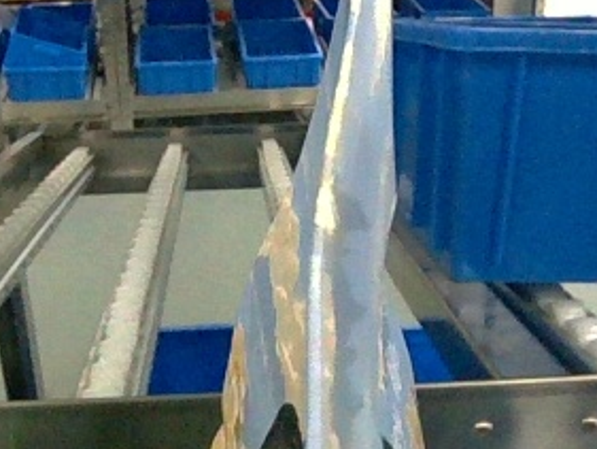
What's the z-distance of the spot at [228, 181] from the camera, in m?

Estimated at 1.342m.

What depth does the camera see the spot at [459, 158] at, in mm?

Somewhere near 587mm.

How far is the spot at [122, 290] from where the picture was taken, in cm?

Roughly 73.3cm.

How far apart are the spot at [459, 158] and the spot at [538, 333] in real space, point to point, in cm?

Around 14.2cm, point to point.

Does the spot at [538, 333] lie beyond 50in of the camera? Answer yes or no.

no

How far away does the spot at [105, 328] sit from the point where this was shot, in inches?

Maybe 25.7in.

